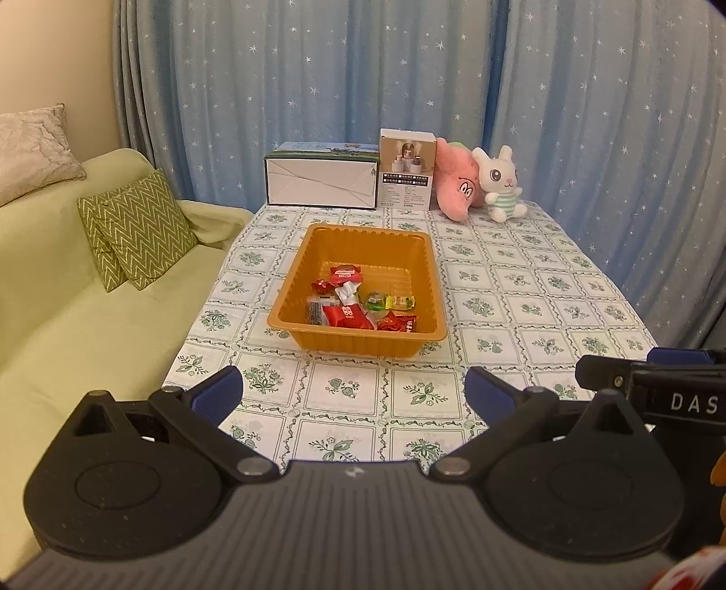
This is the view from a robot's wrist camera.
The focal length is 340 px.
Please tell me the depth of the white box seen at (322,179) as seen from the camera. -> 31.1 inches from the camera.
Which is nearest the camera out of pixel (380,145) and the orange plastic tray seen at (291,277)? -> The orange plastic tray seen at (291,277) is in front.
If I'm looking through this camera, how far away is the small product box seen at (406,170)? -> About 30.8 inches.
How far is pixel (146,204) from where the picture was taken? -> It's roughly 43.8 inches from the lens.
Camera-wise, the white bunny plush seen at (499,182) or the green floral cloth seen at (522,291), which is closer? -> The nearer one is the green floral cloth.
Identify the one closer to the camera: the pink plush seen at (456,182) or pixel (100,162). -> The pink plush seen at (456,182) is the nearer one.
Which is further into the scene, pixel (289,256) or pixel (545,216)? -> Pixel (545,216), I'd say.
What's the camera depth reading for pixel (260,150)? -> That's 47.5 inches.
